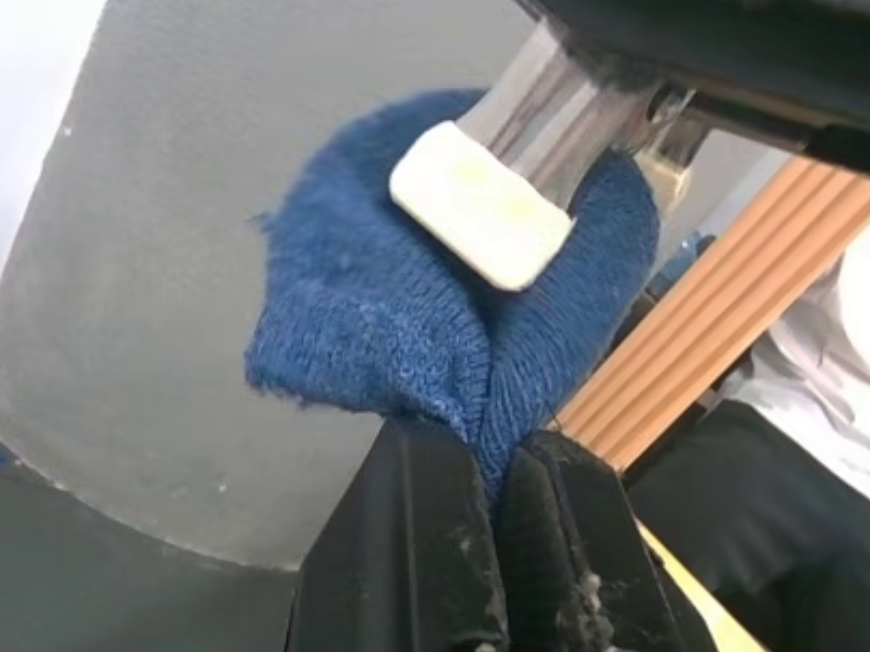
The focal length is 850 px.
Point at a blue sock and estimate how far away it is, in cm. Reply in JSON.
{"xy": [421, 326], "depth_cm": 9.6}
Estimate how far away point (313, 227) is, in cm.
10.7
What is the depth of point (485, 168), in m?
0.097
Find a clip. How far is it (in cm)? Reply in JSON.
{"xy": [489, 203], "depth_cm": 9.7}
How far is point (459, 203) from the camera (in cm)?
9.7
